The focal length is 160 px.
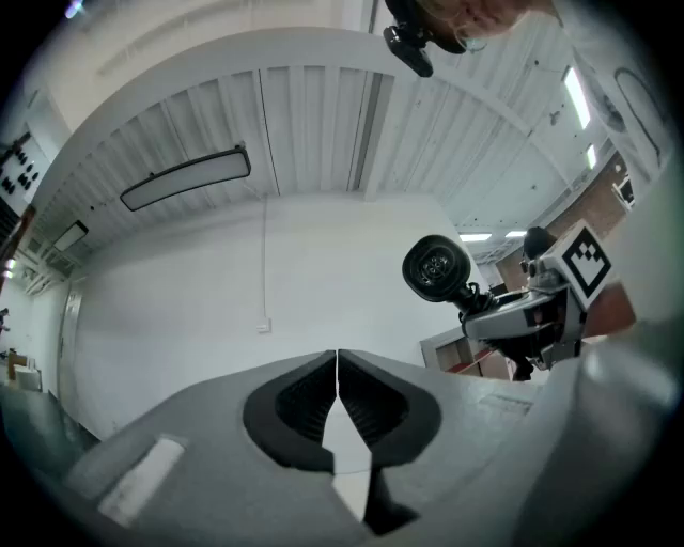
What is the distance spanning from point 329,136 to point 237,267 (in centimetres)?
129.2

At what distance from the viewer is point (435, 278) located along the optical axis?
0.489 feet

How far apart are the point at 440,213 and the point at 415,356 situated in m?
1.58

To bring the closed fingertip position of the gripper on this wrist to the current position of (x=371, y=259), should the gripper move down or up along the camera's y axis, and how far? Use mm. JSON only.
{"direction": "up", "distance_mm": 159}

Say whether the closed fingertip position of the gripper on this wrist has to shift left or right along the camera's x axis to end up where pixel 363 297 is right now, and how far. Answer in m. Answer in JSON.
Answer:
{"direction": "right", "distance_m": 0.155}

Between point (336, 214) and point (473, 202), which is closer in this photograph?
point (336, 214)

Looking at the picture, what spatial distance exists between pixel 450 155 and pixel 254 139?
1.94 m

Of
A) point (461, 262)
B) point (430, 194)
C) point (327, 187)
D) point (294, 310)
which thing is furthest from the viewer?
point (430, 194)

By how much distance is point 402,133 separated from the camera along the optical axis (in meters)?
1.13

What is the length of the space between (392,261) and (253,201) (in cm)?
145.5

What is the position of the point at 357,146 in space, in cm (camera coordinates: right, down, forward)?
(15.0, -111.6, 121.8)

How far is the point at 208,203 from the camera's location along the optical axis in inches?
51.79

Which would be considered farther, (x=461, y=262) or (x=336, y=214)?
(x=336, y=214)

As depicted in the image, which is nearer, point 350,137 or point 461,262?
point 461,262

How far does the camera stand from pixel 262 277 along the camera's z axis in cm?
110.9

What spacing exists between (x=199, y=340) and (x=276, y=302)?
0.63 metres

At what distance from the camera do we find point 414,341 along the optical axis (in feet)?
3.31

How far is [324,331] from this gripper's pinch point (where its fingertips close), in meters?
0.94

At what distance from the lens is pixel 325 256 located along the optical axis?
122.8cm

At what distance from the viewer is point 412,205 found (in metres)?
1.63

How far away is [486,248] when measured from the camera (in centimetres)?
291.3

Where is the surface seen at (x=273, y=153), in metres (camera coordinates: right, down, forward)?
(-0.565, -0.998, 1.112)

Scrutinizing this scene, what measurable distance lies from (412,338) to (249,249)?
4.590ft

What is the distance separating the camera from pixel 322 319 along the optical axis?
3.352 ft

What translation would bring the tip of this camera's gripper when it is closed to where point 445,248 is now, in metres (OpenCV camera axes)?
(0.097, -0.077, 0.034)

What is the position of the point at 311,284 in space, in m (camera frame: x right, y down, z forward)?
(-0.205, 0.087, 1.120)

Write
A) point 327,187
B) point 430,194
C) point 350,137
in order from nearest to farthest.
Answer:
point 350,137 → point 327,187 → point 430,194
